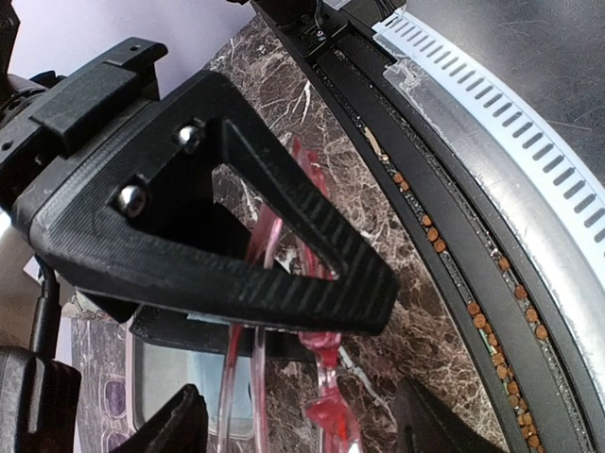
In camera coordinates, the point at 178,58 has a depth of 56 centimetres.
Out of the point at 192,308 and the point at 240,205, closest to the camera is the point at 192,308.
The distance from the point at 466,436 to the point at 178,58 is 69 centimetres.
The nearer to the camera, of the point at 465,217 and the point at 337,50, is the point at 465,217.
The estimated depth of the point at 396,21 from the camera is 27 centimetres.
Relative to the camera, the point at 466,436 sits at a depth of 6 centimetres.
